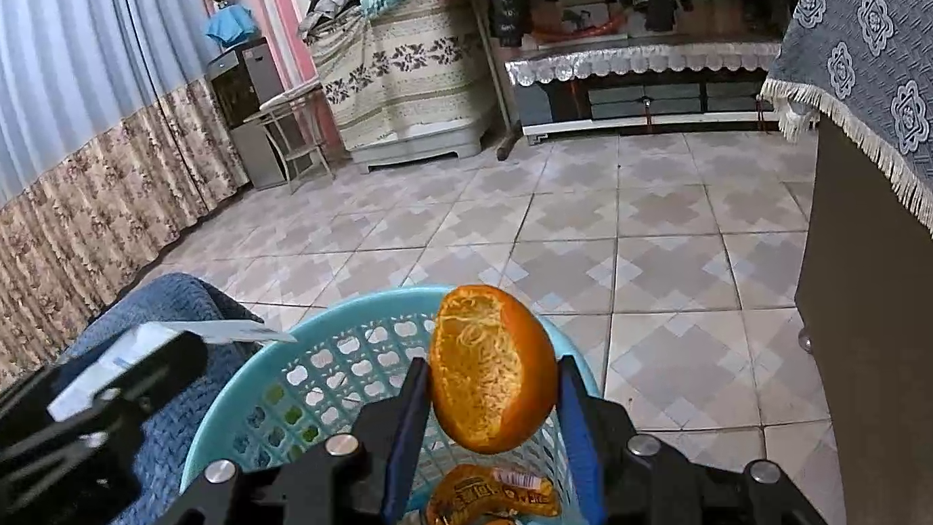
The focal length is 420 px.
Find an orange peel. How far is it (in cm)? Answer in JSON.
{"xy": [492, 368], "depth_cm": 10.6}
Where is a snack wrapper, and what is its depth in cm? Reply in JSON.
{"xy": [489, 498], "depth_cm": 33.4}
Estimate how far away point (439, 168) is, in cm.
194.0
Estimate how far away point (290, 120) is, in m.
2.359
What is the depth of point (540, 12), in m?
1.814
